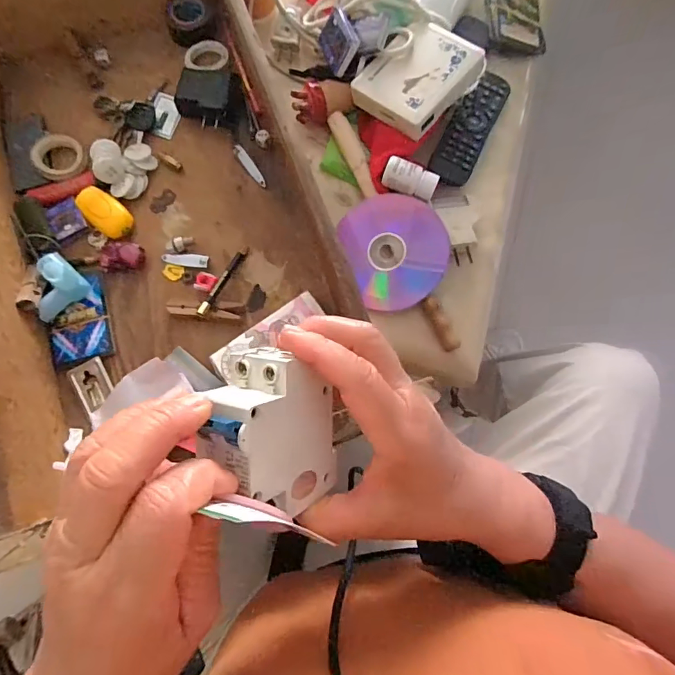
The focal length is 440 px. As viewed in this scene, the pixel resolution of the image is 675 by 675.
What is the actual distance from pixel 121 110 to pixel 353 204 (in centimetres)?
25.5

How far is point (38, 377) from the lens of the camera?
38.0 cm

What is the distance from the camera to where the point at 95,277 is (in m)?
0.428

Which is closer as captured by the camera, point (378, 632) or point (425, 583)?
point (378, 632)

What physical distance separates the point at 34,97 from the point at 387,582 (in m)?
0.583

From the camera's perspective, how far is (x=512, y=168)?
1.649ft

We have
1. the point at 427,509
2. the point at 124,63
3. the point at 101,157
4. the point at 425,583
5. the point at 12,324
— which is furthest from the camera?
the point at 124,63

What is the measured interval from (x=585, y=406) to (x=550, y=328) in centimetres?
68.5

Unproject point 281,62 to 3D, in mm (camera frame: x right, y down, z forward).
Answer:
(-64, -316, 511)

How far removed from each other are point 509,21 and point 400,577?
1.879 feet

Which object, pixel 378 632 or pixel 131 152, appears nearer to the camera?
pixel 378 632

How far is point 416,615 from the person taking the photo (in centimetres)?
23.9

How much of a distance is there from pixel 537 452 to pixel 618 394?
3.93 inches

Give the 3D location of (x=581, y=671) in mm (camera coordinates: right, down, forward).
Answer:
(109, 149, 199)

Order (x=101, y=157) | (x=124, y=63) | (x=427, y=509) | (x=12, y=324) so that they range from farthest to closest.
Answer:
(x=124, y=63), (x=101, y=157), (x=12, y=324), (x=427, y=509)

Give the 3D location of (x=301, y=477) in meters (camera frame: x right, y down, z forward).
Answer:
(-0.018, 0.068, 0.217)

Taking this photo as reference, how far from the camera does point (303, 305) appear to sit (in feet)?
1.312

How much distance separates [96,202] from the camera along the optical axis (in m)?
0.419

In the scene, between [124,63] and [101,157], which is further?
[124,63]

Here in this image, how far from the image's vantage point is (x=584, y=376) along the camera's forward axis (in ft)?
1.583

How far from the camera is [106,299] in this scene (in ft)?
1.393

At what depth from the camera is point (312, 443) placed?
0.731 ft

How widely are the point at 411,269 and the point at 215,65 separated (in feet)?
1.034
